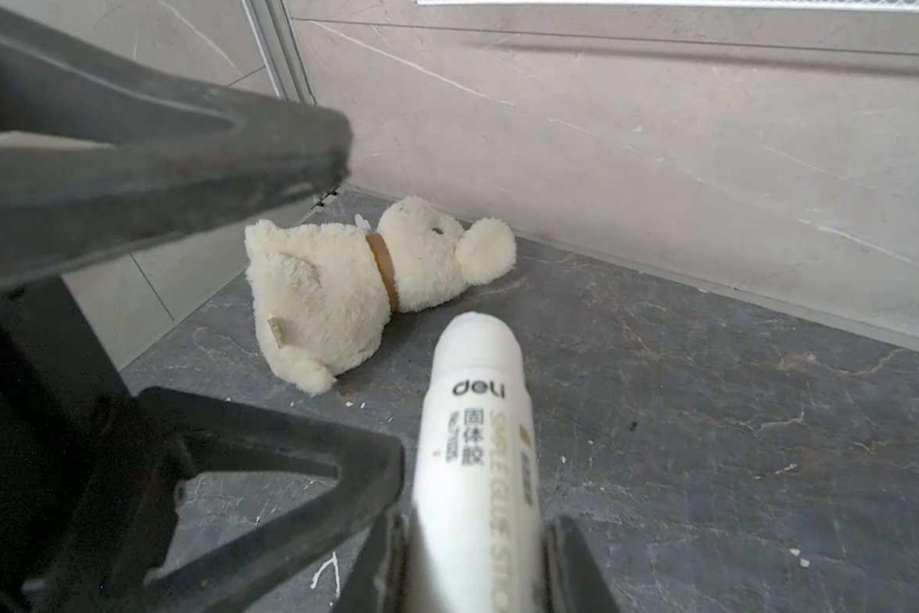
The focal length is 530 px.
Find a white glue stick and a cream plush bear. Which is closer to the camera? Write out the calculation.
White glue stick: at (474, 459), depth ≈ 9.6 cm
Cream plush bear: at (356, 289), depth ≈ 49.3 cm
Depths: 9.6 < 49.3
Closer: white glue stick
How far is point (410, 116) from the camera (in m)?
0.687
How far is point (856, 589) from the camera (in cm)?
33.1
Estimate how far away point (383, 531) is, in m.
0.084
